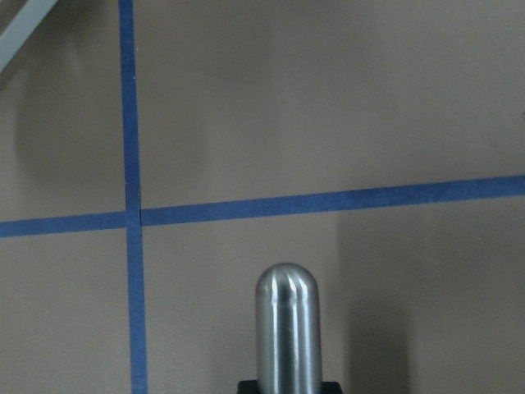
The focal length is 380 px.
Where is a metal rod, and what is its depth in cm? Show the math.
Location: (289, 336)
Opposite edges: (257, 329), (319, 328)
Size in the image = √((319 - 257)² + (329 - 328)²) = 62 px
Physical size ≈ 2.3 cm
Depth = focal length · physical size / size in the image = 380 · 2.3 / 62 = 14.1 cm
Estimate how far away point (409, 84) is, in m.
0.191
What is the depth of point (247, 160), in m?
0.207
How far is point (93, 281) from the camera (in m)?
0.222
